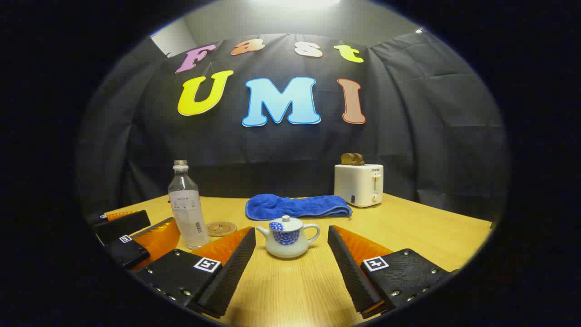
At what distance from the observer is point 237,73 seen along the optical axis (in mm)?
635

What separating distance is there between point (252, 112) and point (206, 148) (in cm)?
30.3

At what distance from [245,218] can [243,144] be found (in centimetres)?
39.4

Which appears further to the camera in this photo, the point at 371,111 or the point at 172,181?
the point at 371,111

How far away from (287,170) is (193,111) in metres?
0.622

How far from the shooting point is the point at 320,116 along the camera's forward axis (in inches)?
26.25

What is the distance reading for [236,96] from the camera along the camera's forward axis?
63.3 cm

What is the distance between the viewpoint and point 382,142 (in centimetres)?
70.3

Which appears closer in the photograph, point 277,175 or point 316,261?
point 316,261

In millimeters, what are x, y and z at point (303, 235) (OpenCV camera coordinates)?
(22, 140, 237)

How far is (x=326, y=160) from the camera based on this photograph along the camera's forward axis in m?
0.677

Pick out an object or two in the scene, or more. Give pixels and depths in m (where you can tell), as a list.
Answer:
- coaster [222,227]: 0.312 m
- counter [408,227]
- white toaster [358,185]: 0.454 m
- blue towel [297,206]: 0.454 m
- teapot [288,243]: 0.219 m

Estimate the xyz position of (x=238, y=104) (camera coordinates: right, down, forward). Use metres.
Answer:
(-0.269, -0.361, 0.634)

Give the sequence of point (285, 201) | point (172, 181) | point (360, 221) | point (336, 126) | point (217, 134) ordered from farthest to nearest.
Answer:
point (336, 126) > point (217, 134) > point (285, 201) > point (360, 221) > point (172, 181)

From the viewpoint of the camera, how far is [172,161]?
600 millimetres

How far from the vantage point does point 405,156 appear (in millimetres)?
609

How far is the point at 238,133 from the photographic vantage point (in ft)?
2.092

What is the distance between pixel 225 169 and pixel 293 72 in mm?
702
